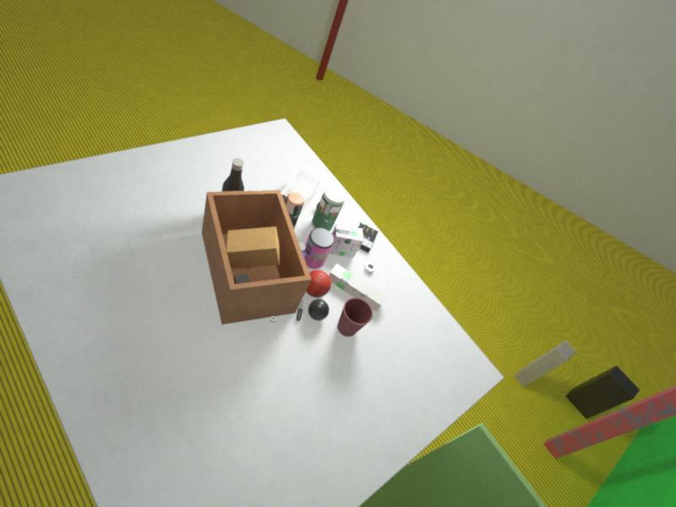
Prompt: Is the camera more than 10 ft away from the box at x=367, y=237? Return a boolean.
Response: false

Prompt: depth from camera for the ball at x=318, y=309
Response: 3.9 ft

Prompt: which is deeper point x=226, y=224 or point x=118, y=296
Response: point x=226, y=224

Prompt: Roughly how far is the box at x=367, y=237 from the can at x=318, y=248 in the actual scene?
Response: 0.8 ft

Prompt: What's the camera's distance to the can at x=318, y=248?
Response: 4.1 ft

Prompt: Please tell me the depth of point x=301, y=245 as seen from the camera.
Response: 4.0 ft

